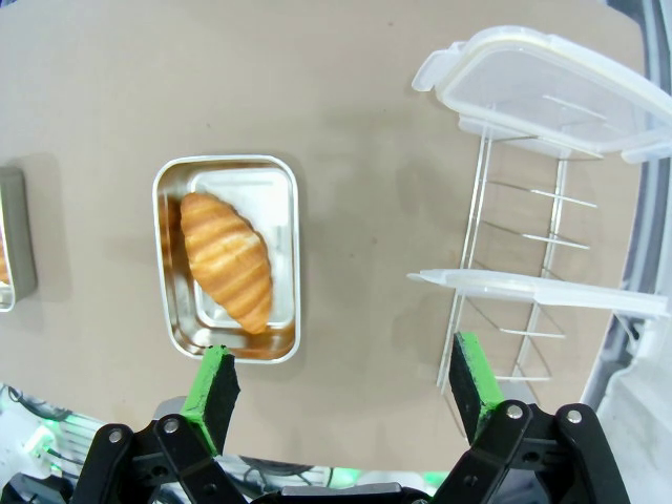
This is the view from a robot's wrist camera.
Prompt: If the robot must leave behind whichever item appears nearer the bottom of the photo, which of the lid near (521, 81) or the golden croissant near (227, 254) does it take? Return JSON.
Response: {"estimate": "the lid"}

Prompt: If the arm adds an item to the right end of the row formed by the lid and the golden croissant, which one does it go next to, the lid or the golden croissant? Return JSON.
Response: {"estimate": "the lid"}

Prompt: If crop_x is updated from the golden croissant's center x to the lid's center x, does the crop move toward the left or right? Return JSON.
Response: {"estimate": "right"}

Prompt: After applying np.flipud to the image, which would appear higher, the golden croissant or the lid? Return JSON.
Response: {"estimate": "the golden croissant"}

